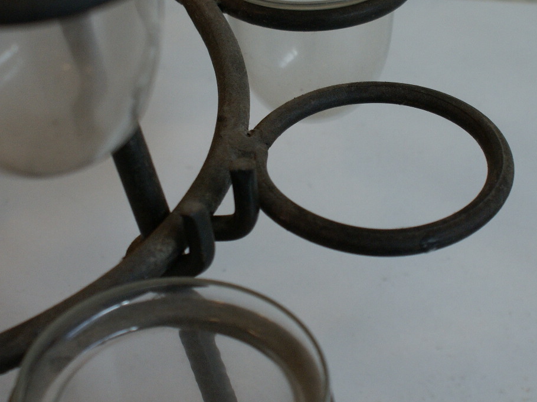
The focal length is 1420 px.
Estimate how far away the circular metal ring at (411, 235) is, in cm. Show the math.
Endpoints: (257, 167), (513, 167)
Physical span ≈ 6.7 cm
Apparent span = 513 - 257 = 256 px
Depth = focal length · physical span / apparent span = 1420 · 6.7 / 256 = 37.2 cm
